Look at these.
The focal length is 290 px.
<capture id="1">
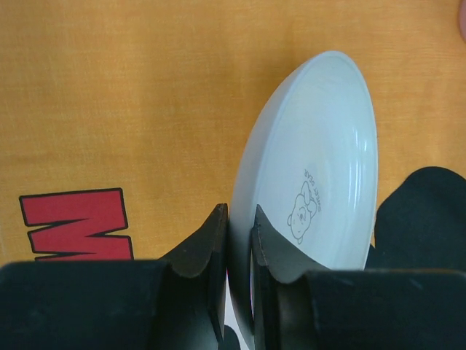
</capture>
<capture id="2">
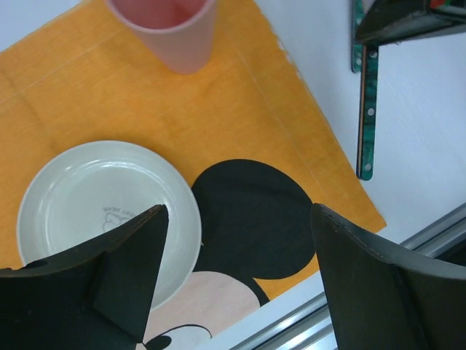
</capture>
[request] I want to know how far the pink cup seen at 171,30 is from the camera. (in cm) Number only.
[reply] 20.8
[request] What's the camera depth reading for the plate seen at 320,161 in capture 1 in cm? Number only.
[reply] 19.6
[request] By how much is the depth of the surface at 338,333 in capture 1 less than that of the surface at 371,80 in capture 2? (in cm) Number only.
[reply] 21.3
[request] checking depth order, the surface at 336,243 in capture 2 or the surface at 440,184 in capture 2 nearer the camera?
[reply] surface at 336,243 in capture 2
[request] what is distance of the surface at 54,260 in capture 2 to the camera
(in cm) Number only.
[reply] 7.8
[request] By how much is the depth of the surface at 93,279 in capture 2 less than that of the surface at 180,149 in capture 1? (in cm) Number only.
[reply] 14.9
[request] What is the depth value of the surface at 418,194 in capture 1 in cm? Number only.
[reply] 27.1
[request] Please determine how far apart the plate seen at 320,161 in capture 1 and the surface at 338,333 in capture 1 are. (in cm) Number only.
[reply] 17.5
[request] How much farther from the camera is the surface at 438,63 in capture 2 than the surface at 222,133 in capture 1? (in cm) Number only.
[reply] 11.7
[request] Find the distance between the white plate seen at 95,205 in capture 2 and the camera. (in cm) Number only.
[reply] 32.8
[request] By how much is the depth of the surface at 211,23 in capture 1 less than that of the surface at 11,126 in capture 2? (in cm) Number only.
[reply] 11.5
